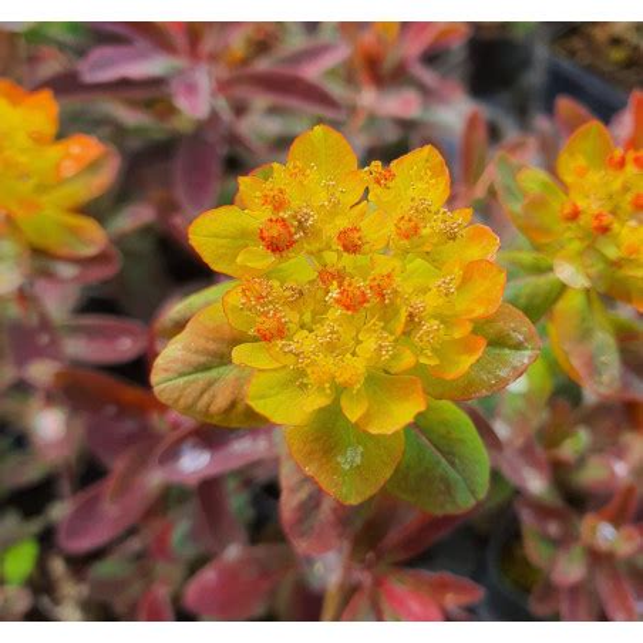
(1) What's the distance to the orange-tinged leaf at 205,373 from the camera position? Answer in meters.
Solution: 0.278 m
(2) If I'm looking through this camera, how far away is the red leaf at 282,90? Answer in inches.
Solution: 15.5 in
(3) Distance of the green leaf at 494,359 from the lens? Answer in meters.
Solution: 0.273 m
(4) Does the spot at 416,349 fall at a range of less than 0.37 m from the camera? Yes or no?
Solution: yes
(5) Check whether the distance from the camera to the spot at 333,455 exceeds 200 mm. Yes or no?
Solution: yes
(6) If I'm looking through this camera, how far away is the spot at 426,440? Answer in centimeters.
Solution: 28.9 cm
